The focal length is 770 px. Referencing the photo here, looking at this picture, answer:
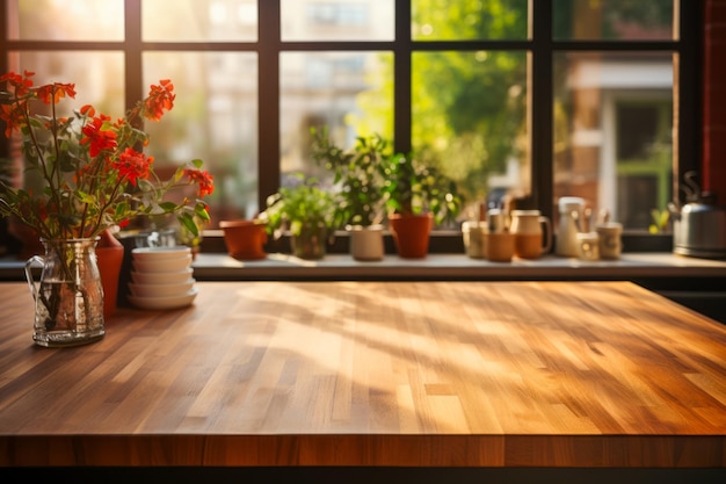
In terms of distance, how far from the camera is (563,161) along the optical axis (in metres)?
12.3

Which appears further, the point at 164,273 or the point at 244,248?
the point at 244,248

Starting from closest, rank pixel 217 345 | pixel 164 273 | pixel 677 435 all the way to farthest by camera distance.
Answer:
pixel 677 435, pixel 217 345, pixel 164 273

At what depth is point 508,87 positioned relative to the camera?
12.1 meters

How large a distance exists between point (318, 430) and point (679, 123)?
3289 millimetres

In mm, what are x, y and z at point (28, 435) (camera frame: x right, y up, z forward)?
(-430, -249, 990)

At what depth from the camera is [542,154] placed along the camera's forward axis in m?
3.76

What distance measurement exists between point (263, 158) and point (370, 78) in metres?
7.11

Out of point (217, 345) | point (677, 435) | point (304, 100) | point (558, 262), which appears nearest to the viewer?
point (677, 435)

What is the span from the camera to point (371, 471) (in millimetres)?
1314

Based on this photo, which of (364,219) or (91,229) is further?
(364,219)

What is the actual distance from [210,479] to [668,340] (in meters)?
0.92

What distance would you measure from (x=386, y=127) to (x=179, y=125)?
2.98m

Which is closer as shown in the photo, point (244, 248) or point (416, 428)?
point (416, 428)

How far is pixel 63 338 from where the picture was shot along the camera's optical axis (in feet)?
4.93

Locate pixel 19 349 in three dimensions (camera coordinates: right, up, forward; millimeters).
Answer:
(-657, -206, 1473)

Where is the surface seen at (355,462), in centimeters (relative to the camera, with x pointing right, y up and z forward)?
(-1, -28, 96)

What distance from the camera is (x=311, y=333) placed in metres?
1.63

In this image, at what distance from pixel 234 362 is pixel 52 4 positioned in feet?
22.3

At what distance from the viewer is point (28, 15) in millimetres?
8133

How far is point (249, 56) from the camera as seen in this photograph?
926 cm

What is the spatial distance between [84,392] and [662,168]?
12970mm

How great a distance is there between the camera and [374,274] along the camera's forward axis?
3.21m
